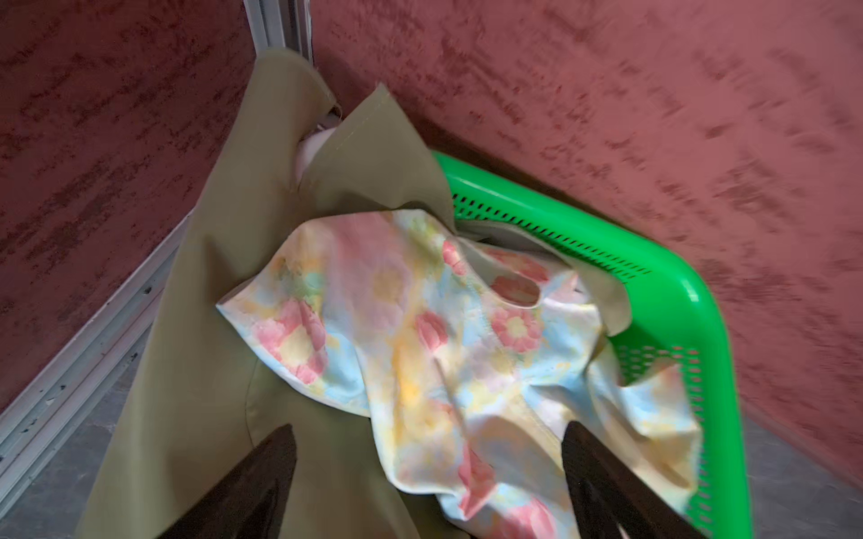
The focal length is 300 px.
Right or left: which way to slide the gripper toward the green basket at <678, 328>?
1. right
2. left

1.

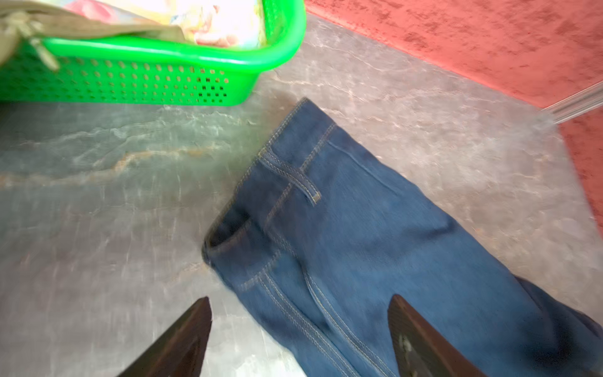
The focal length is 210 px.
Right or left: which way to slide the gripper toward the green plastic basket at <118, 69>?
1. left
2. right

1.

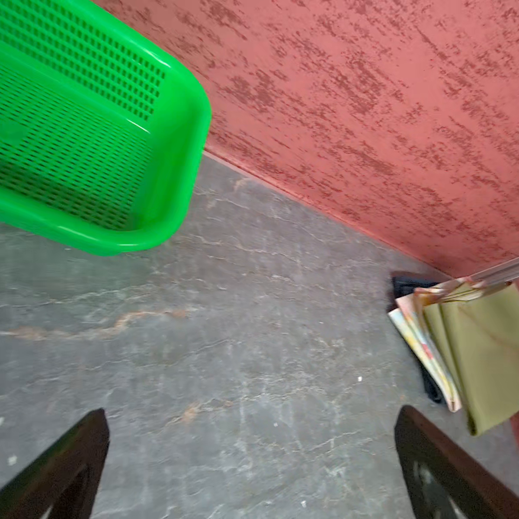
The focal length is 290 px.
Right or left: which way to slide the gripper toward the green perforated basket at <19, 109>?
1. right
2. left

2.

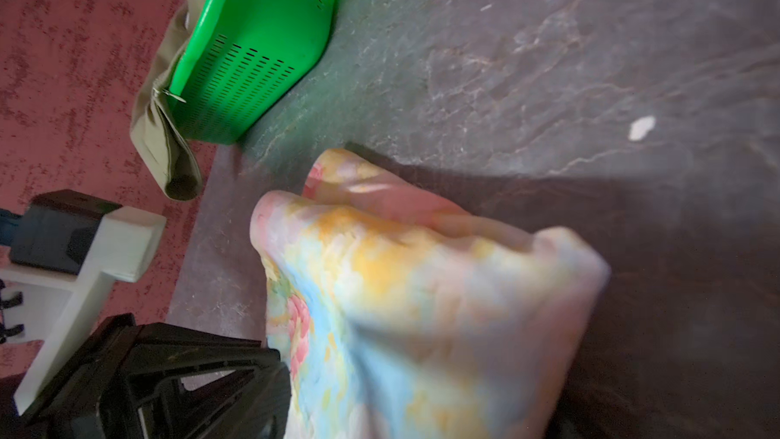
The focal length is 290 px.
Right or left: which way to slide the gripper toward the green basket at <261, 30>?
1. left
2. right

1.

